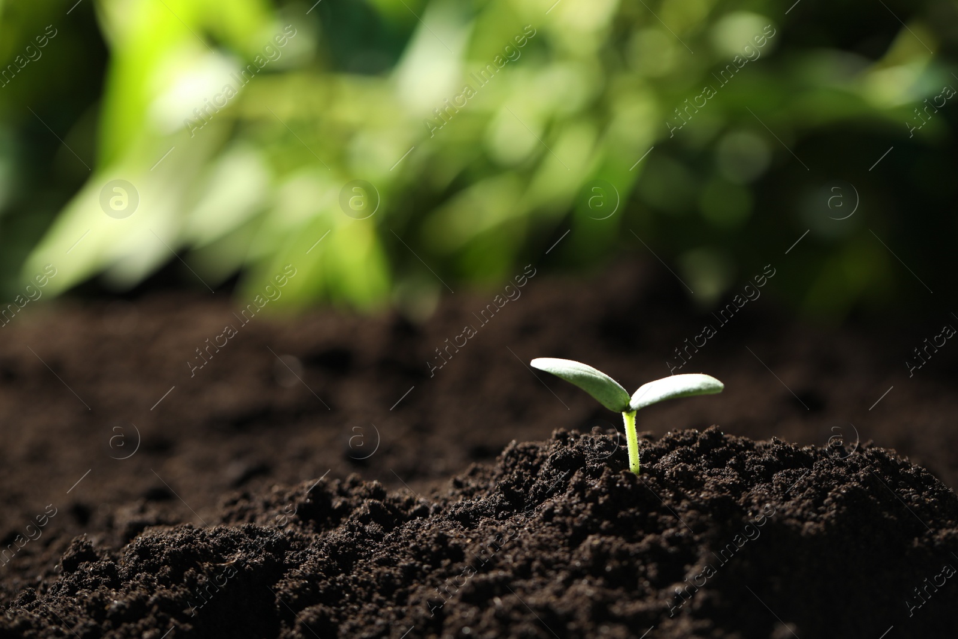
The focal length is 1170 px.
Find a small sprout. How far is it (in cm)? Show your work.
Pixel: (620, 394)
Opposite edges: (531, 363), (719, 392)
Span in the image = sqrt((719 - 531)^2 + (392 - 363)^2) = 190 px
True span: about 4.9 cm
Distance from the camera = focal length * true span / span in the image = 1170 * 4.9 / 190 = 30.2 cm
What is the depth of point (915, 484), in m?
0.324
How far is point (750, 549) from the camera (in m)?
0.291
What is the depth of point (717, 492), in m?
0.305
